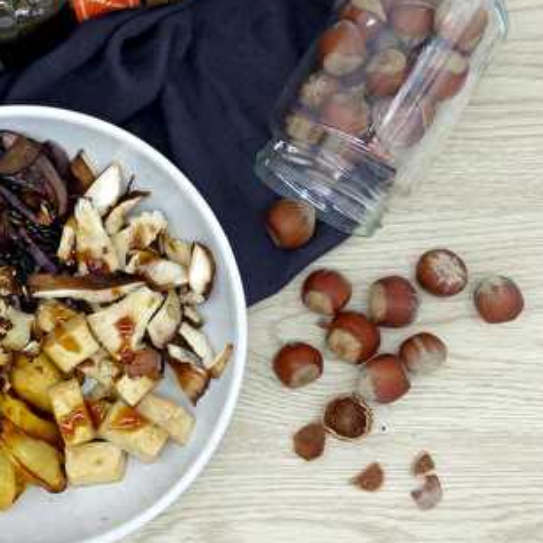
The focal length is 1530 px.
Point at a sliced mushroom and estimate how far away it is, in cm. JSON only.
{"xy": [84, 287], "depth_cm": 70.2}
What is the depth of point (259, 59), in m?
0.762
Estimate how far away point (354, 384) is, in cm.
76.3
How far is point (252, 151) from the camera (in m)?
0.761
